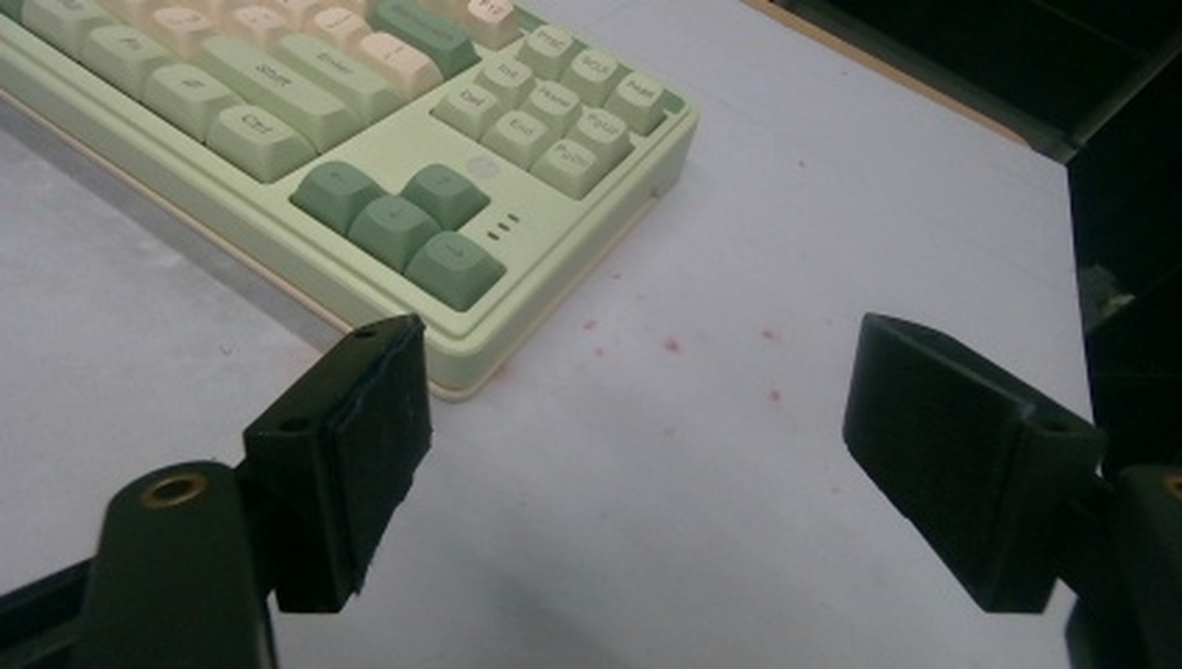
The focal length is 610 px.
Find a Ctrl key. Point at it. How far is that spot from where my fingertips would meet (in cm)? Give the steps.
Where the fingertips would meet: at (637, 369), depth ≈ 11.2 cm
Ctrl key: at (252, 140), depth ≈ 15.8 cm
Forward = object depth - fingertip depth = 15.8 - 11.2 = 4.6 cm
Right of the fingertips ≈ -9.8 cm
Down from the fingertips ≈ -5.7 cm
Straight-line distance = √(forward² + right² + down²) = √(4.6² + (-9.8)² + (-5.7)²) = 12.2 cm
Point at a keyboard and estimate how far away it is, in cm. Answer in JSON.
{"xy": [411, 149], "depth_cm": 18.2}
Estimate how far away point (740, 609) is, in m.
0.147
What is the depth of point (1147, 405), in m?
1.237
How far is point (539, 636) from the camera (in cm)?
13.0
